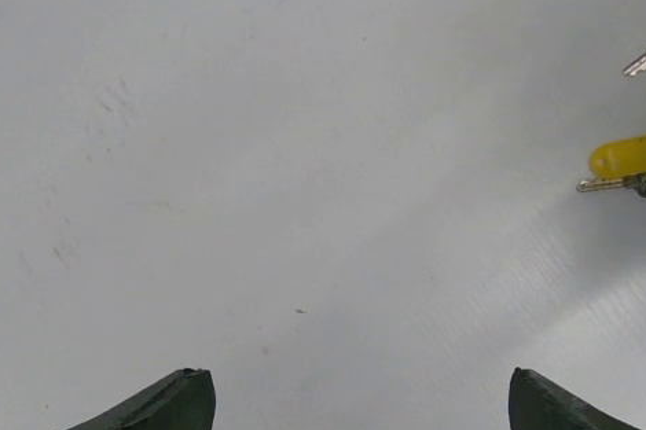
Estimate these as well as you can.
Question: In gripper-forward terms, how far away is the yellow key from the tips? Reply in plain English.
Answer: 0.211m.

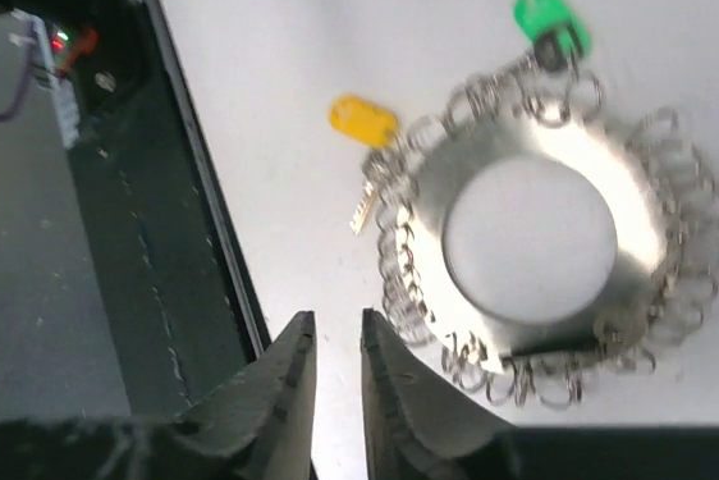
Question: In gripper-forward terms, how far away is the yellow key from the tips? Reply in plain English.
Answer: 0.186m.

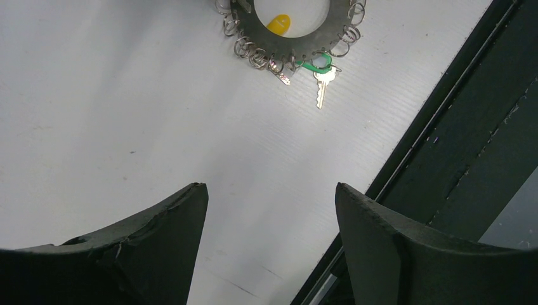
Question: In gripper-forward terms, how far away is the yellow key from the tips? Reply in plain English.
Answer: 0.235m.

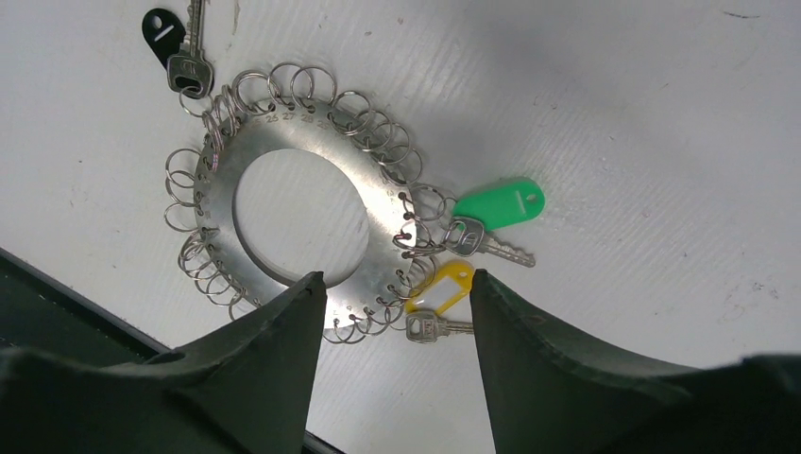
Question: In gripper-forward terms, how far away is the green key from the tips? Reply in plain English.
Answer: 0.065m.

